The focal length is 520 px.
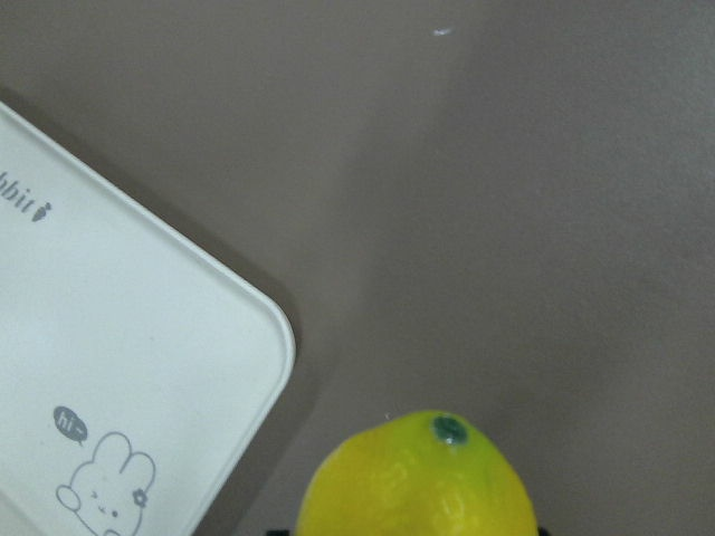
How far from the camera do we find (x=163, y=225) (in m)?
0.293

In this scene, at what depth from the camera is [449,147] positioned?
262 mm

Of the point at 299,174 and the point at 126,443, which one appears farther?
the point at 126,443

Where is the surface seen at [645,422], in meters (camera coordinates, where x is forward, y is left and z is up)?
(0.237, -0.131, -0.072)

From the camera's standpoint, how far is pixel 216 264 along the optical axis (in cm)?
28.5

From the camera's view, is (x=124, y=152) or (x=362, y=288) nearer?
(x=362, y=288)

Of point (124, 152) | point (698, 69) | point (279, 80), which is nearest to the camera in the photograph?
point (698, 69)

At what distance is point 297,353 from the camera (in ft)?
0.917

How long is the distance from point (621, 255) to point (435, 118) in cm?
11.2

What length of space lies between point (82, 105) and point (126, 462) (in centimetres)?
21.9

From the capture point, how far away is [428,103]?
0.871 feet

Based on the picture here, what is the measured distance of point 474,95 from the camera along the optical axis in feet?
0.852

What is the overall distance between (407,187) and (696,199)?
13.3cm

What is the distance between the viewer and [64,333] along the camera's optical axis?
0.317 m

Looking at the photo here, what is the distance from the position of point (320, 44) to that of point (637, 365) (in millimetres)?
229

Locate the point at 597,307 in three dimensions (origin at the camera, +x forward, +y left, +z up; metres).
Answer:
(0.243, -0.112, -0.019)

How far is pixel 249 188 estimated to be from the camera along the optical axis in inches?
11.42

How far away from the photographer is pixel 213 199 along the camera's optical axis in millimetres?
295

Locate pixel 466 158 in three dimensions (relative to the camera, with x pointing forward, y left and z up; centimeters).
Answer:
(26.0, -5.4, 5.5)

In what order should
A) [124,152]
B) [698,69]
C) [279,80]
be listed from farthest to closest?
[124,152] → [279,80] → [698,69]

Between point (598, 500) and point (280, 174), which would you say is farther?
point (280, 174)

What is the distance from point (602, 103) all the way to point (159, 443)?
0.297m

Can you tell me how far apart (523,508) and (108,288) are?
264 millimetres
